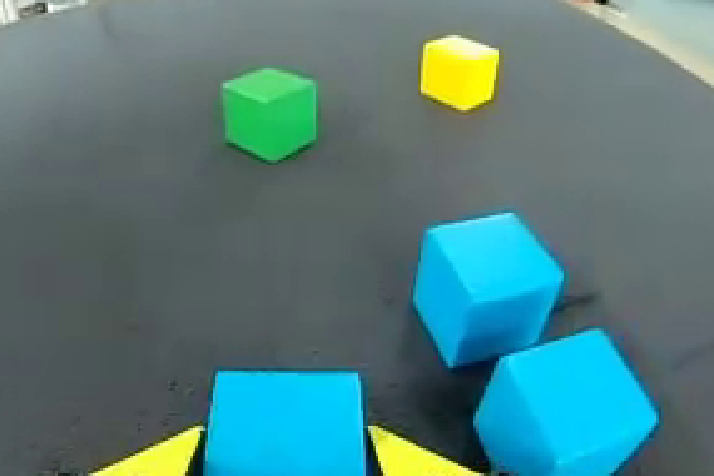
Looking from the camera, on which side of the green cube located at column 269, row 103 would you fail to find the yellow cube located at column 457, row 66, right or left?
left
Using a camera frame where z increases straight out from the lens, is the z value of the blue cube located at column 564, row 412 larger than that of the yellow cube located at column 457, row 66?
no
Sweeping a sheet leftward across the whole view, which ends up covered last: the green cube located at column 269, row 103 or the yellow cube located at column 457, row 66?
the green cube
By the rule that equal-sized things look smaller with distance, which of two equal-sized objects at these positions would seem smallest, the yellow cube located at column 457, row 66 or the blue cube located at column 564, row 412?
the yellow cube
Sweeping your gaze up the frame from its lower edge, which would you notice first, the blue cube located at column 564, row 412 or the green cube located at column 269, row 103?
the blue cube
